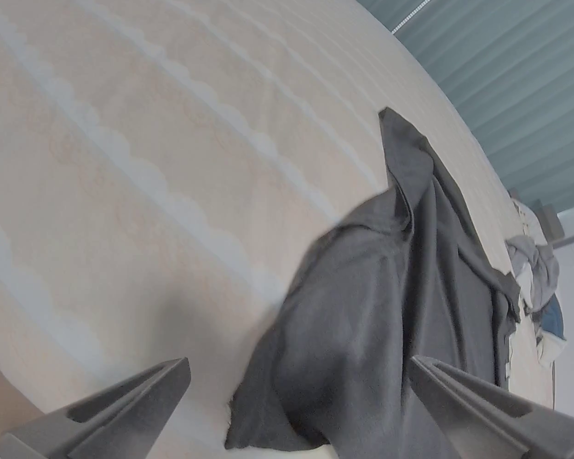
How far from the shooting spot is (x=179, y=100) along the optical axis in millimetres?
140

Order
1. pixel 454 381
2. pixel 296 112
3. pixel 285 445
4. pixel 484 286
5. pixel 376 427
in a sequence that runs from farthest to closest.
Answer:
pixel 484 286 → pixel 296 112 → pixel 376 427 → pixel 285 445 → pixel 454 381

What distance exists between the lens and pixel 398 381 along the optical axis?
13.4 centimetres

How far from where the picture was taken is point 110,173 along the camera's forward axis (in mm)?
103

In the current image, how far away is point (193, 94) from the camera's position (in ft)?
0.483

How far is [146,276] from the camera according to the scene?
0.096m

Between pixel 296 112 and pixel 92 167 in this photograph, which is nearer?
pixel 92 167

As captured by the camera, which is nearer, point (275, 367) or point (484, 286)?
point (275, 367)

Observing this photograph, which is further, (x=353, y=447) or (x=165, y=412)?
(x=353, y=447)

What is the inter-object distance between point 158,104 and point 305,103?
0.430 feet

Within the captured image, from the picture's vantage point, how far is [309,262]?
14.3 cm

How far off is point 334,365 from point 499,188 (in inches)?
47.56

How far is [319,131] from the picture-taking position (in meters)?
0.203

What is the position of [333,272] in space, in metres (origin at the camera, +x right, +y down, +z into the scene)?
(0.028, 0.026, 0.141)

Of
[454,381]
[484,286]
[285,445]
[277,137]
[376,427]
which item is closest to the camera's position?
[454,381]

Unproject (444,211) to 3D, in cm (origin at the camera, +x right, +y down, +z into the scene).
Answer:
(20.0, -2.6, 26.8)

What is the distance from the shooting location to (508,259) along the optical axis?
0.468 m

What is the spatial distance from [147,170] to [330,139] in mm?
153

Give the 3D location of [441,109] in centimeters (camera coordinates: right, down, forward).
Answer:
(49.2, -39.8, 64.2)

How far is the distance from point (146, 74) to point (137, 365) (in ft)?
0.566

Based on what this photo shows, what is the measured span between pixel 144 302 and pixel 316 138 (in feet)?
0.569

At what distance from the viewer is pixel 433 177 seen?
29.2 centimetres

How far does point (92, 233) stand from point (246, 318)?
8.3 cm
